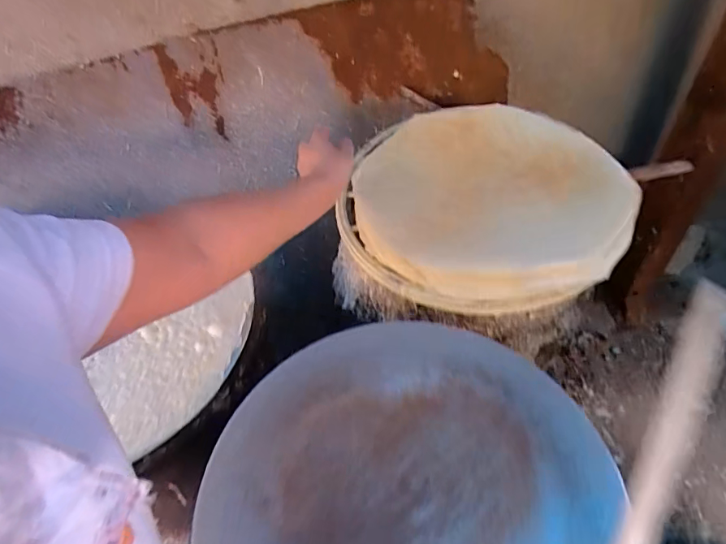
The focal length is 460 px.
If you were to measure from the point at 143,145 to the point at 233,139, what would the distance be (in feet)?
0.562

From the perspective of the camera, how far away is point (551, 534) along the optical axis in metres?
0.375

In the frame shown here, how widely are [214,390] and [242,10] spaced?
68.2 cm

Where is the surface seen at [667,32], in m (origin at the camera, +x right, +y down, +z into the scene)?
(0.759, -0.599, 1.152)

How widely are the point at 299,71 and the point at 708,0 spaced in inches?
39.56

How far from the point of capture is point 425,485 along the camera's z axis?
0.407 m

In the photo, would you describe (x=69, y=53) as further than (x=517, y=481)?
Yes

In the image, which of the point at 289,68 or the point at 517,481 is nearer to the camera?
the point at 517,481

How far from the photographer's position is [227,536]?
37.7 cm

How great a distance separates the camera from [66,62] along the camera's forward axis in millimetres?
805

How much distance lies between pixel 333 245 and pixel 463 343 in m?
0.739

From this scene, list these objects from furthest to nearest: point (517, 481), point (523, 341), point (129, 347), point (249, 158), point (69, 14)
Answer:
point (249, 158)
point (69, 14)
point (523, 341)
point (129, 347)
point (517, 481)

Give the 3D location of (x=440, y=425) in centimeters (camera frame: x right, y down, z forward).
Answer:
(7.5, 14.8, 44.3)

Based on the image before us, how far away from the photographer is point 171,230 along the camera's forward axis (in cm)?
38.7

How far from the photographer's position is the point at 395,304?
636mm

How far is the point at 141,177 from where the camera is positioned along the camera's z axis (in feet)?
3.031

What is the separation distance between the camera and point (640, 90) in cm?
130.2

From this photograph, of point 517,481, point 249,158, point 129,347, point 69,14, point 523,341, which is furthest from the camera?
point 249,158

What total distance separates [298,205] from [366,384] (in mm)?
214

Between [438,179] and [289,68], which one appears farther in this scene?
[289,68]

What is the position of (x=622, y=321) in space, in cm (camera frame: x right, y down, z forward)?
(76.9, 14.8, 136.8)

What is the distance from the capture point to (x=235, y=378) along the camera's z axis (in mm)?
521

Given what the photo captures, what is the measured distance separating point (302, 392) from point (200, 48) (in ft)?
2.234
